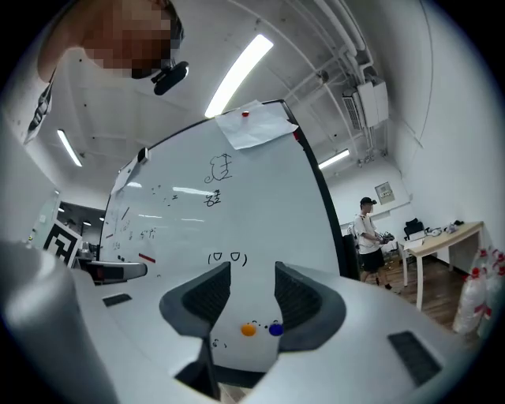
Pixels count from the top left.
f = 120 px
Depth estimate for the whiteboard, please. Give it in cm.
31.8 cm or so.
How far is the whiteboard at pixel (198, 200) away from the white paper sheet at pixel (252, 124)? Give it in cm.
32.9 cm
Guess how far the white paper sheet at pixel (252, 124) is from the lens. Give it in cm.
Maybe 38.8 cm.
